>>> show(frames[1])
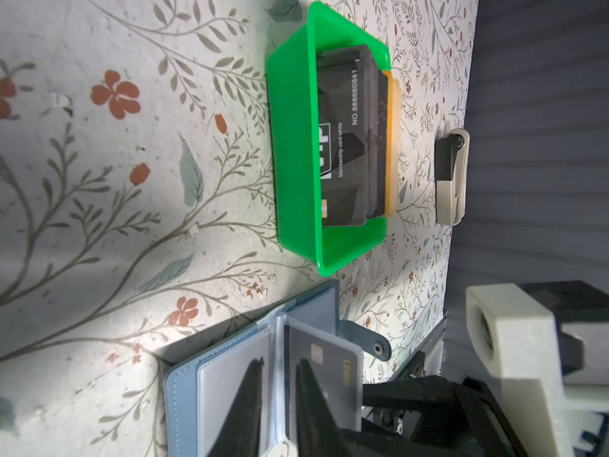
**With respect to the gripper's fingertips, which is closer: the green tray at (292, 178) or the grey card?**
The grey card.

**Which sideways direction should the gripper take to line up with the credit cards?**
Right.

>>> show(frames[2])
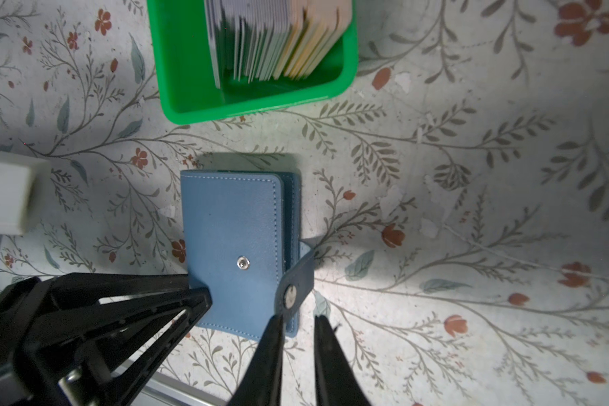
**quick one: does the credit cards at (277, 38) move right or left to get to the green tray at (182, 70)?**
Left.

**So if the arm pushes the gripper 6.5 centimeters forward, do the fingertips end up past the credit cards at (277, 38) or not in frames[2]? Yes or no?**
Yes.

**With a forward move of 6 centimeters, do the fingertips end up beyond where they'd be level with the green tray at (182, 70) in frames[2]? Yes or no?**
No.

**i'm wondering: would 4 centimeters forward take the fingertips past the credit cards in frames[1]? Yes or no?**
No.

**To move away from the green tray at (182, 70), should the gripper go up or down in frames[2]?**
Down.

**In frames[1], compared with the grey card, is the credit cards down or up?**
Up.

